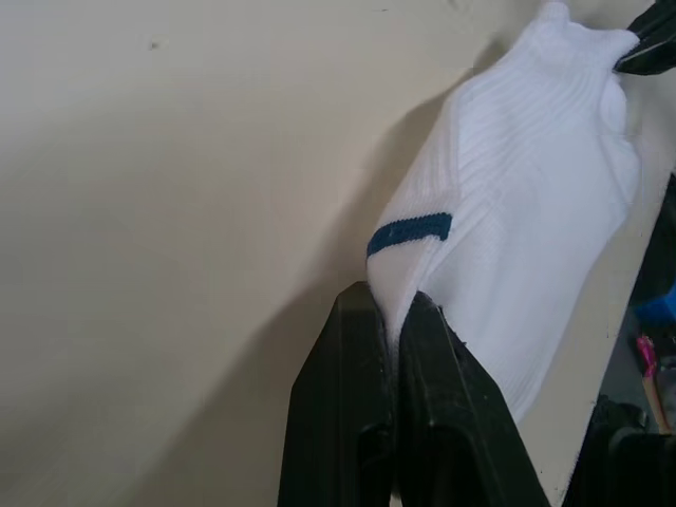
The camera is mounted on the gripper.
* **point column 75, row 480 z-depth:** 2.6 inches.
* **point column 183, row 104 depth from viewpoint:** 3.7 inches.
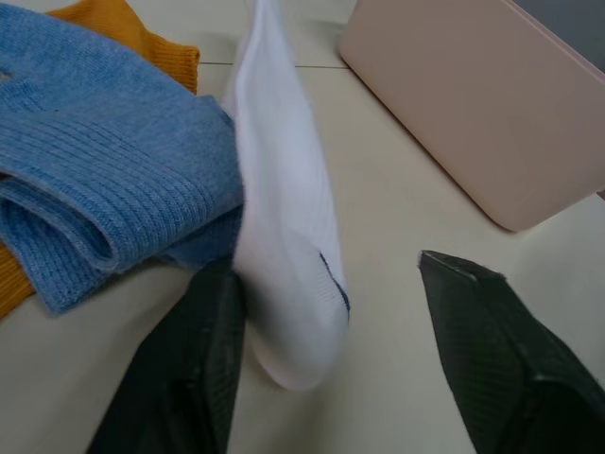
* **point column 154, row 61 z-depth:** 6.4 inches.
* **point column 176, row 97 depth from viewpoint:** 5.5 inches.
